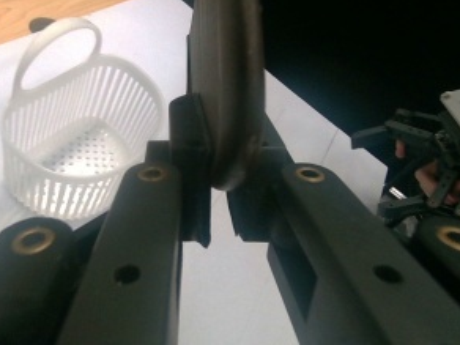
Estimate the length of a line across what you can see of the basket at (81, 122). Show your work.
Actual size ~ 15.0 cm
Edge pixels: (19, 201), (115, 57)
Size in the image = sqrt((115 - 19)**2 + (201 - 57)**2) = 173 px
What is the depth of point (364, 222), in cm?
6.5
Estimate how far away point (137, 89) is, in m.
0.322
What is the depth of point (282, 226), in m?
0.083
